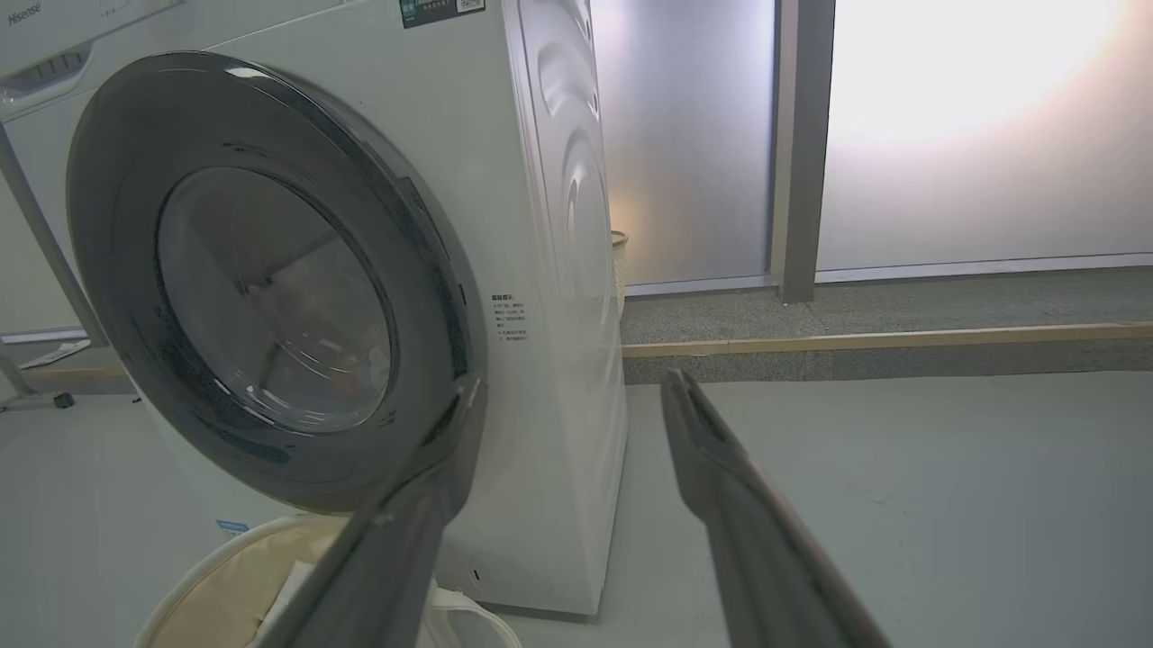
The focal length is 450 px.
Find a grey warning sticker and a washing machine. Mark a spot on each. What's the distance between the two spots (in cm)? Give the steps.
Grey warning sticker: pixel (510, 320), depth ≈ 43.7 cm
Washing machine: pixel (313, 163), depth ≈ 39.7 cm
Offset across the image ≈ 22.3 cm
Depth offset = 43.7 − 39.7 = 4.0 cm
Total distance = √(offset across the image² + depth offset²) = √(22.3² + 4.0²) = 22.7 cm
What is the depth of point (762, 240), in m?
1.322
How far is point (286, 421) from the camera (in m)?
0.540
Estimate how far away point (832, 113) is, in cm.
116.0
